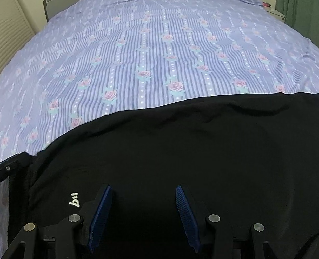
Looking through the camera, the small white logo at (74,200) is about 13.1 centimeters away.
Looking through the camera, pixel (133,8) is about 49.0 centimeters away.
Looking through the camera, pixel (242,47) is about 27.8 centimeters away.
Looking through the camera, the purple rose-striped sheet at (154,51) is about 27.7 centimeters away.
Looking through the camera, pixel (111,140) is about 16.6 centimeters away.
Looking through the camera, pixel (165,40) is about 29.8 centimeters away.
